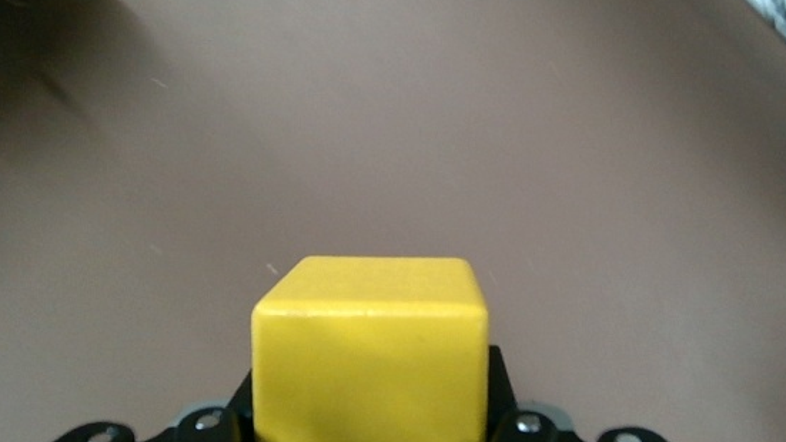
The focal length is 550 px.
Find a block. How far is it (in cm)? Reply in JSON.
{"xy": [370, 354], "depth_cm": 11.9}
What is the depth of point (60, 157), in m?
0.477
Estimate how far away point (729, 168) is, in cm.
48.7
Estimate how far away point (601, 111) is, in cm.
48.5
